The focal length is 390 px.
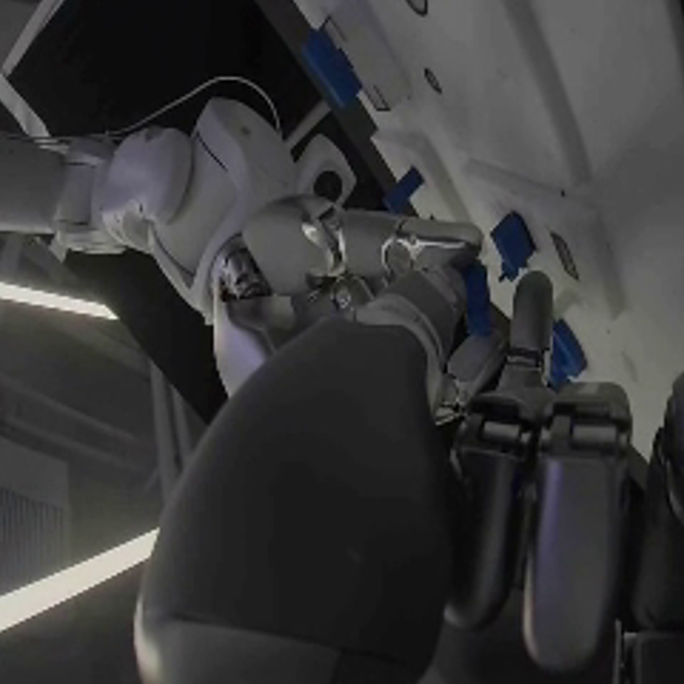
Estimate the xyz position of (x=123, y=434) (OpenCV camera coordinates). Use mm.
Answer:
(-1413, 459, 2303)

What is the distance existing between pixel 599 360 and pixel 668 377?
8.4 centimetres

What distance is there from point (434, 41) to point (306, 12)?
250 mm

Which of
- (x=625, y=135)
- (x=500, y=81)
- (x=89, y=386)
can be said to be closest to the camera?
(x=625, y=135)

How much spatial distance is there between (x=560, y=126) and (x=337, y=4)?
0.566ft

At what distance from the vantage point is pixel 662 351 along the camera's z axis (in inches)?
5.49

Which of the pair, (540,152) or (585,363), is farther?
(585,363)

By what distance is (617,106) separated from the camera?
87 millimetres

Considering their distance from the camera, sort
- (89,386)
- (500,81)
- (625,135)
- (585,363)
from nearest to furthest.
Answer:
(625,135) → (500,81) → (585,363) → (89,386)

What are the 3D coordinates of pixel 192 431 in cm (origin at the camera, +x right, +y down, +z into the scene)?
(-95.1, 44.2, 236.4)

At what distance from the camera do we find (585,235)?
137 mm

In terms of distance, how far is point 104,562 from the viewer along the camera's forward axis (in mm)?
1404

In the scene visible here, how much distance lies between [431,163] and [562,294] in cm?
13.7

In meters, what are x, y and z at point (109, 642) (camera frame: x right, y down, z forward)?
(-1.392, 1.335, 1.801)

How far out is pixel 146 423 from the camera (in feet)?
7.77

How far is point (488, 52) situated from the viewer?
119 mm

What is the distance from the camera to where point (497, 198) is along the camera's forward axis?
204 millimetres

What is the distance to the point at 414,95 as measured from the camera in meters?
0.25

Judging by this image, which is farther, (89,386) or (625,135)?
(89,386)

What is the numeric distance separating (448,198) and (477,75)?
171mm

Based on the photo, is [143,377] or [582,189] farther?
[143,377]

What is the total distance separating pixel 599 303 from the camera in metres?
0.16

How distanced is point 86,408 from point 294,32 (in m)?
2.55
